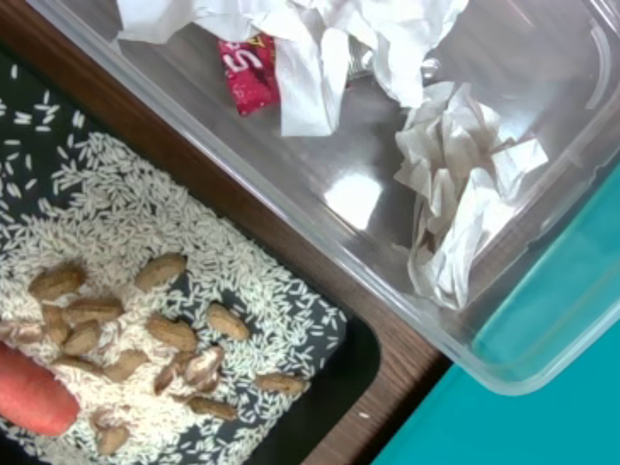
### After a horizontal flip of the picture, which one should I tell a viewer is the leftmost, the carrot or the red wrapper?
The red wrapper.

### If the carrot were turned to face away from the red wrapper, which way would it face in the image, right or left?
Left.

